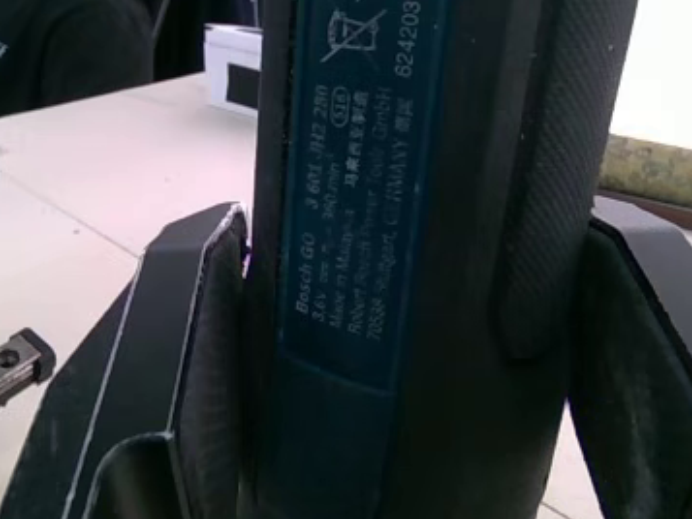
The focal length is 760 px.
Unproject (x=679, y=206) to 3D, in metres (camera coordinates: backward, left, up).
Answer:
(-0.578, -0.252, 0.041)

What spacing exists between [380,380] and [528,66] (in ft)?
0.106

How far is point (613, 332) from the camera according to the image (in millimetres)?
73

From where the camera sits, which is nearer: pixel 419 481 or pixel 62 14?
pixel 419 481

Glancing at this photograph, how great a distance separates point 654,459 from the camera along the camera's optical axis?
67 mm

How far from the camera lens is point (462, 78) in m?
0.063

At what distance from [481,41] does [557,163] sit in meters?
0.014

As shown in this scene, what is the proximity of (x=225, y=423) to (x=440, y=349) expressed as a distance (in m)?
0.023

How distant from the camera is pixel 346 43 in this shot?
0.065 metres

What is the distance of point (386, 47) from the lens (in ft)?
0.208

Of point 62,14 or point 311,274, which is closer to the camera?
point 311,274

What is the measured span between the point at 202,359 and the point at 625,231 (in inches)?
1.67

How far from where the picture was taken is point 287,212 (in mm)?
73

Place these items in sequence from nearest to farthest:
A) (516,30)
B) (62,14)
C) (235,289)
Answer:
(516,30), (235,289), (62,14)

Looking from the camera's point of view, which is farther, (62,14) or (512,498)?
(62,14)

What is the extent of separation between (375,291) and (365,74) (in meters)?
0.020

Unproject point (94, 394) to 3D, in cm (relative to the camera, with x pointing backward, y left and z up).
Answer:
(-6.3, 2.1, -1.1)

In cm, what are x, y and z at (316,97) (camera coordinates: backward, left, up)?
(-6.8, 0.3, 1.5)

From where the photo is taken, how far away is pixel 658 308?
2.63 inches

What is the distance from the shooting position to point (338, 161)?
6.9 cm

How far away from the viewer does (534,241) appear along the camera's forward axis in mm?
70

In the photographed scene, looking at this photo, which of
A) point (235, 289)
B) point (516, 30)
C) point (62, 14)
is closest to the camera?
point (516, 30)
